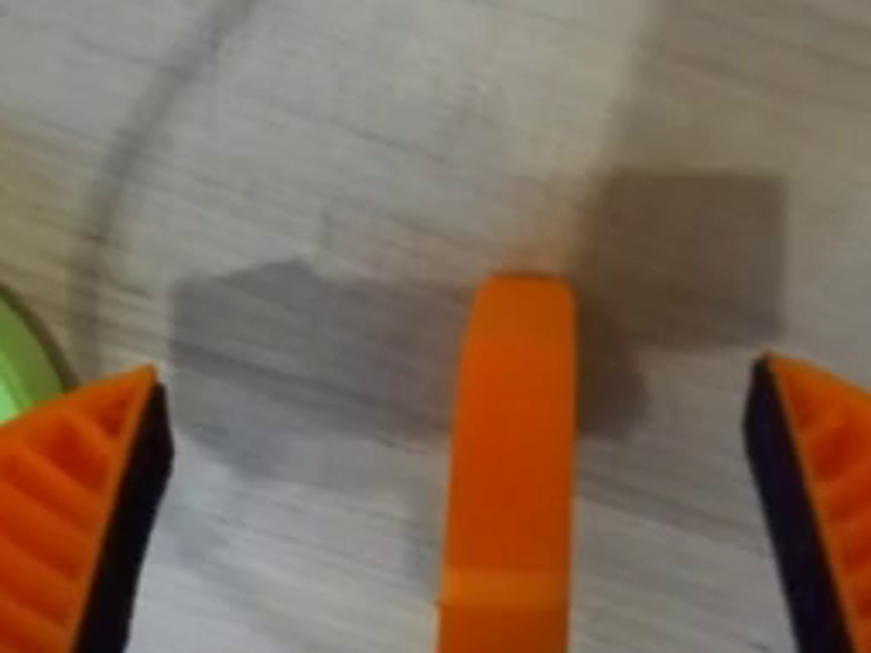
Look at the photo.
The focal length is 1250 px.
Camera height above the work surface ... 24.8 cm
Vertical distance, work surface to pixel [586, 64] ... 0.0 cm
